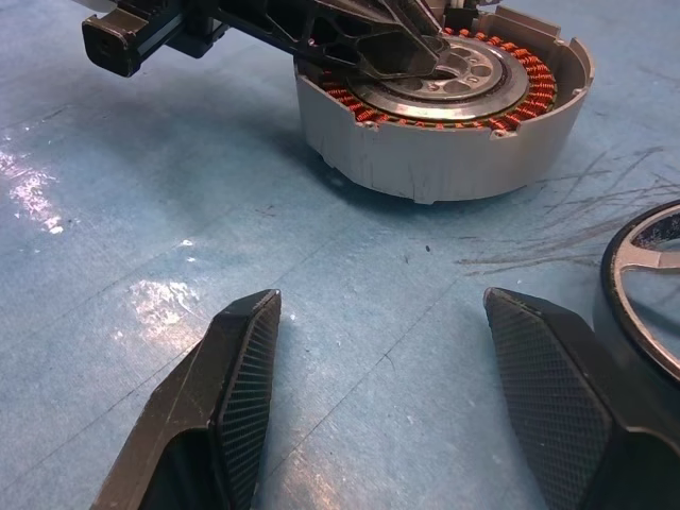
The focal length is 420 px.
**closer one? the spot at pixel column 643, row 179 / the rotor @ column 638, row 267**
the rotor @ column 638, row 267

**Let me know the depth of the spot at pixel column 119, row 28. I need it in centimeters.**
10.6 cm

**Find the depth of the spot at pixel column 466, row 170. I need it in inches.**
4.7 in

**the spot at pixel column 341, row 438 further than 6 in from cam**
no

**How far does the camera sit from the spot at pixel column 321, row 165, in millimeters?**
160 mm

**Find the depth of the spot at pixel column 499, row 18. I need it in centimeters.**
16.5 cm

